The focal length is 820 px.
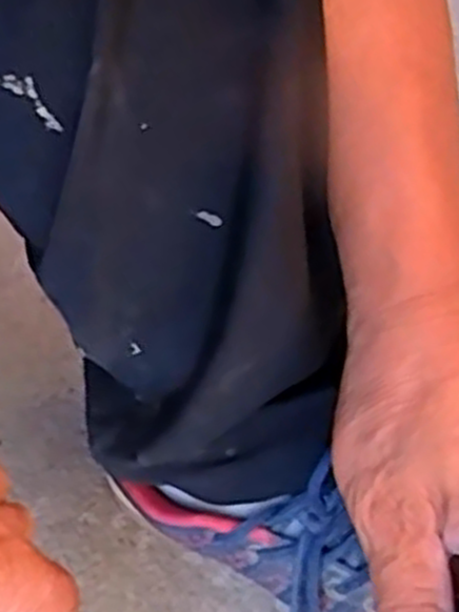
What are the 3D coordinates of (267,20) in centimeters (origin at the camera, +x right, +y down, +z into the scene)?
(1.0, -7.5, 21.4)

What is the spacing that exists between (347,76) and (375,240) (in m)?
0.054

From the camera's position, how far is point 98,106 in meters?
0.220

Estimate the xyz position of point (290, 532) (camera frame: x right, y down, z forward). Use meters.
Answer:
(0.028, 0.100, 0.363)

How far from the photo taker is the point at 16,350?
0.582 meters

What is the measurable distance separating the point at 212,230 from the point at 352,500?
100mm

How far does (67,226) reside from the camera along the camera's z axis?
25.5cm

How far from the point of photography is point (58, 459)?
0.518 metres

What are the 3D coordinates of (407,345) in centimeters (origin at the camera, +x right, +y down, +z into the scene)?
(5.8, 1.3, 26.3)

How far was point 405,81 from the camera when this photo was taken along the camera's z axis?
264 mm

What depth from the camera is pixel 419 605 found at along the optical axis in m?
0.253

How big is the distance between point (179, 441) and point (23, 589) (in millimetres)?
79

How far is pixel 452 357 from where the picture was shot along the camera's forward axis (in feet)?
0.859

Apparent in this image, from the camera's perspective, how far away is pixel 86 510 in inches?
19.40

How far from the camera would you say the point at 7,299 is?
0.610 m
